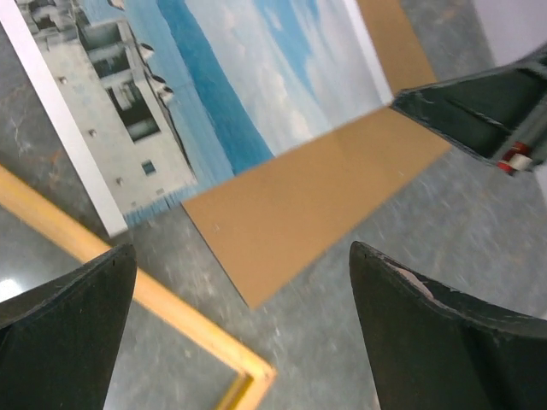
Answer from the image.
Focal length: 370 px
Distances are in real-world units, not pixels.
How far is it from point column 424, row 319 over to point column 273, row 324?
approximately 9.7 in
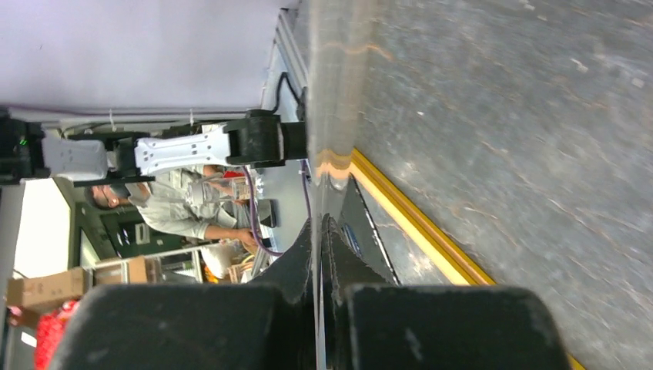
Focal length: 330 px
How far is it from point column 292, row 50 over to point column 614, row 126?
approximately 22.2 in
